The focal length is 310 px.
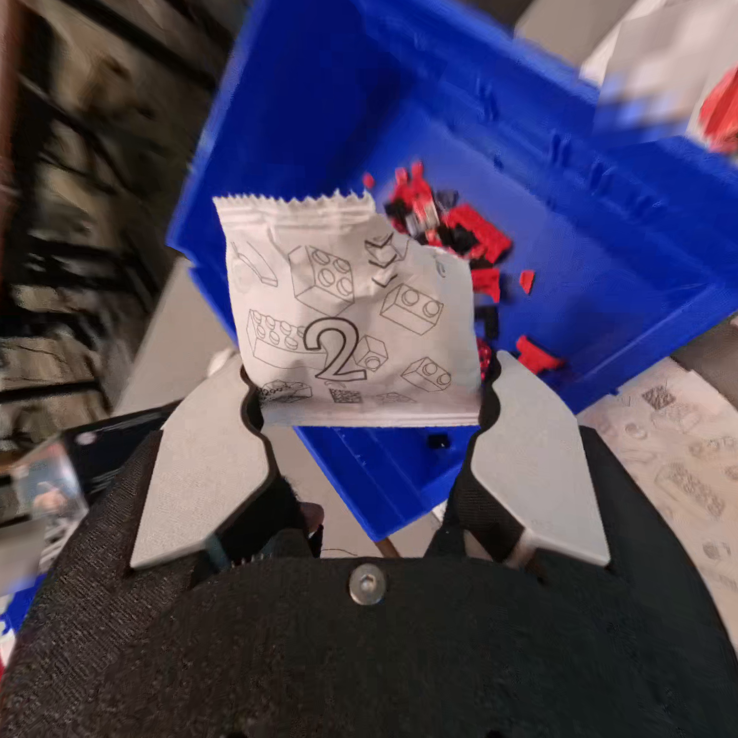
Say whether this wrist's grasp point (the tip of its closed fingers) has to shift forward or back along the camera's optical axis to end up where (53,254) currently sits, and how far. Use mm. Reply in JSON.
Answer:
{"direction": "forward", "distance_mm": 1399}

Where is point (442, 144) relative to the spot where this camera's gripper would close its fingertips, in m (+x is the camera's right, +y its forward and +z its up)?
(0.056, 0.088, 0.160)

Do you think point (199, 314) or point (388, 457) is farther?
point (199, 314)

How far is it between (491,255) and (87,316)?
2.91 m

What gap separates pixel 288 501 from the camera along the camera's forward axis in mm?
82

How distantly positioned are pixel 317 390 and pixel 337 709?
76 millimetres

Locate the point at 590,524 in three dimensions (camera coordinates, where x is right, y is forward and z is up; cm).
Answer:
(4.4, 6.1, -3.1)

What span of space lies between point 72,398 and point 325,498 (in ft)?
12.18

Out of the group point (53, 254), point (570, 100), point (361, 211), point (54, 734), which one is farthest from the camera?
point (53, 254)

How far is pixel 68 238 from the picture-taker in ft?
7.66

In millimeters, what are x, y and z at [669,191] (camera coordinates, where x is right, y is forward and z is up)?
(112, 116, 66)

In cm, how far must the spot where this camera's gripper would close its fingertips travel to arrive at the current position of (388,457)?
11.6

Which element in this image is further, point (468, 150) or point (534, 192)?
point (468, 150)

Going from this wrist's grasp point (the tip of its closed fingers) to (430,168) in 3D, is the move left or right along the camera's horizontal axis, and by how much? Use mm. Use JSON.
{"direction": "right", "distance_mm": 48}

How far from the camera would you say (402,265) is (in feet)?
0.28

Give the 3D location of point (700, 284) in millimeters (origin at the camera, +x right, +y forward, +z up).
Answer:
(153, 143, 39)

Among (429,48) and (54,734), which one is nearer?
(54,734)

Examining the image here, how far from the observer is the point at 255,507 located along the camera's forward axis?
6.7cm

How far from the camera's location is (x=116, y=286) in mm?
1874

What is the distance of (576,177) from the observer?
0.503 ft

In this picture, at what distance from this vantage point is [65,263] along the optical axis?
7.212ft

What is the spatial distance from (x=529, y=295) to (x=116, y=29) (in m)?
1.33

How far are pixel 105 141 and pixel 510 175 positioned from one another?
105.94 inches

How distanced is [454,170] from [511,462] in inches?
9.13

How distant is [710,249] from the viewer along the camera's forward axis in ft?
0.41

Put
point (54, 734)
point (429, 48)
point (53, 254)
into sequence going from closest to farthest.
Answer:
point (54, 734) → point (429, 48) → point (53, 254)

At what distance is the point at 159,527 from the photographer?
0.06 meters
